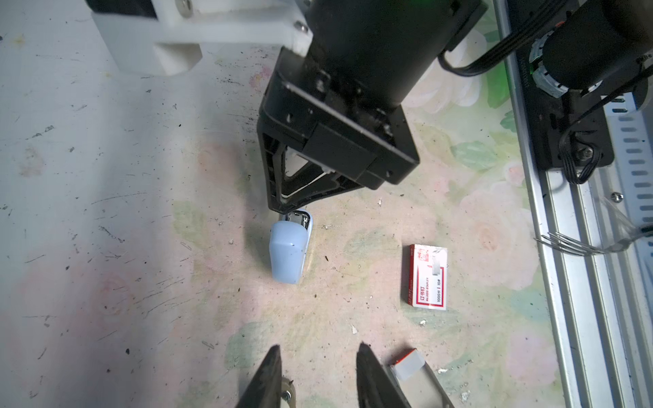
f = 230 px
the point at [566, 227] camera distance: 225 mm.
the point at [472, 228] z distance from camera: 223 mm.
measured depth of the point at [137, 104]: 232 mm.
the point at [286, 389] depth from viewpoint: 198 mm.
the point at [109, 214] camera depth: 217 mm.
